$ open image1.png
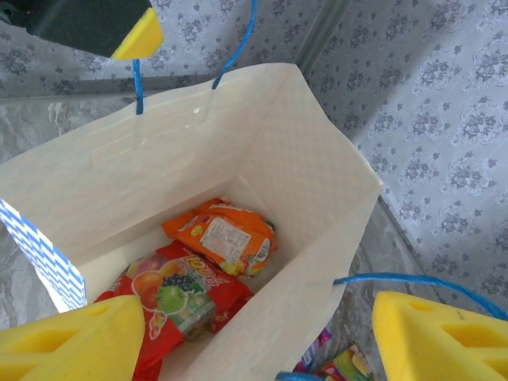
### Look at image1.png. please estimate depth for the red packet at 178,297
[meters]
0.348

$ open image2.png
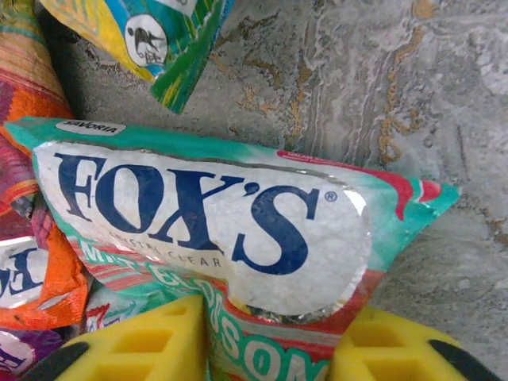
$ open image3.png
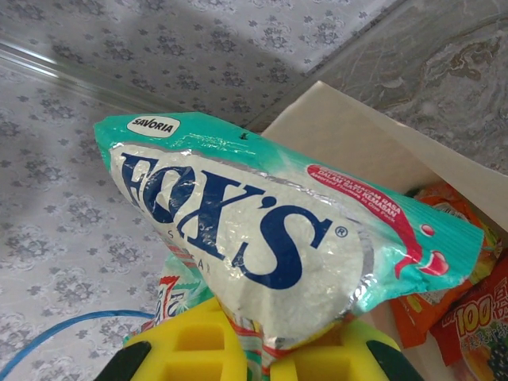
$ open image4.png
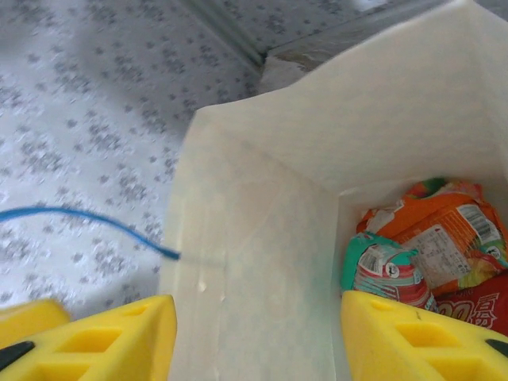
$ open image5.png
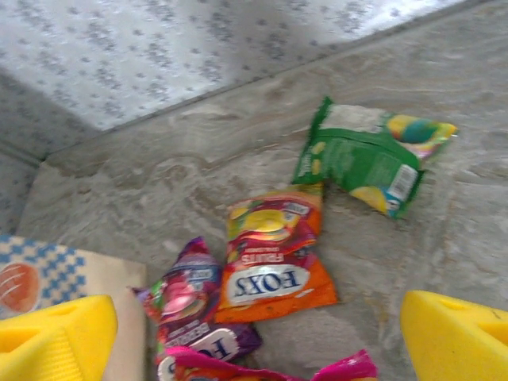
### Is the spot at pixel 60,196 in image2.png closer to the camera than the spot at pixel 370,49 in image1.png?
Yes.

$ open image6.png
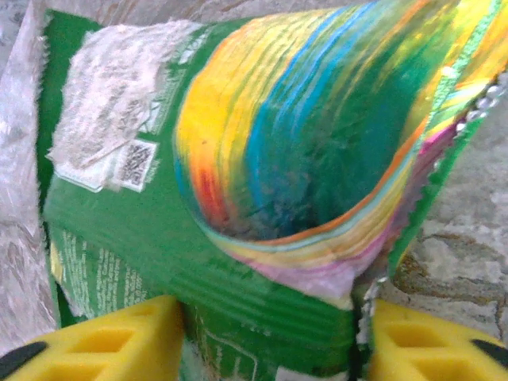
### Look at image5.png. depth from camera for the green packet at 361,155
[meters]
0.323

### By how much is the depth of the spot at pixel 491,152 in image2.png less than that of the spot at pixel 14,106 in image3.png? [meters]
0.398

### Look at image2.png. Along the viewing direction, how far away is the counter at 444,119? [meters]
0.075

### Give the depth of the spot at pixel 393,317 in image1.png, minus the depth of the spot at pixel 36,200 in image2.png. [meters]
-0.042

